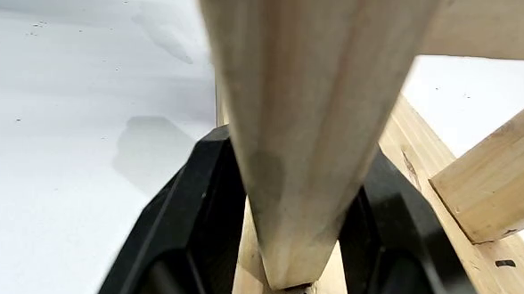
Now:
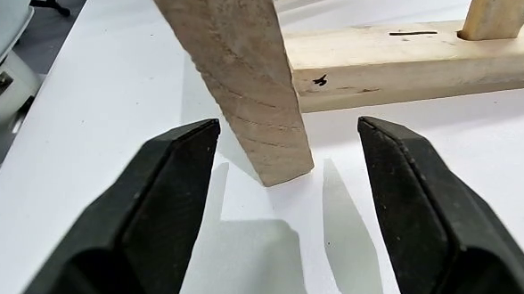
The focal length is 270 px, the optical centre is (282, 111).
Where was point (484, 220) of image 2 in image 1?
on the gripper
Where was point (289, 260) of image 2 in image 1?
out of view
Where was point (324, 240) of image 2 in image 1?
out of view
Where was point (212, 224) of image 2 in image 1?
out of view
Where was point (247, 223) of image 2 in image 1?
out of view
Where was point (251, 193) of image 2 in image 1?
out of view
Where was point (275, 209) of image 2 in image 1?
out of view
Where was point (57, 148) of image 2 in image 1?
out of view
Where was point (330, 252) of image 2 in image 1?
out of view
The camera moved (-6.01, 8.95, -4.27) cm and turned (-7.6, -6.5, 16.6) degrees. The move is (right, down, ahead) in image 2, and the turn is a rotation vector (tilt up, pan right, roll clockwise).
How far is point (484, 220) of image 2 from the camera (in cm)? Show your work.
Match in image 1: it moves with the camera, so can't triangulate
Depth ≈ 5.5 cm
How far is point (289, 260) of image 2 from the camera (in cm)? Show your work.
Match in image 1: out of view, so can't triangulate
Depth ≈ 10.6 cm
